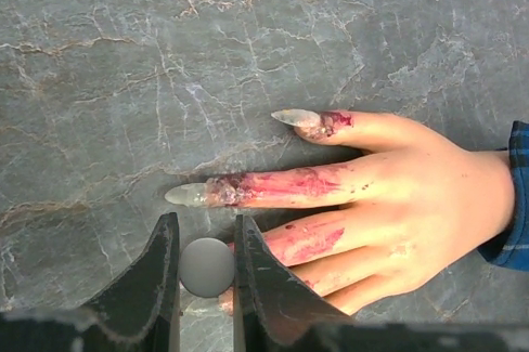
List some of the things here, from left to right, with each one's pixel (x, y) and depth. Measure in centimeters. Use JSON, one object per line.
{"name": "beige black plastic object", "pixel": [206, 265], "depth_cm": 12.4}
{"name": "fake rubber hand", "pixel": [418, 201], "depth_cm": 21.0}

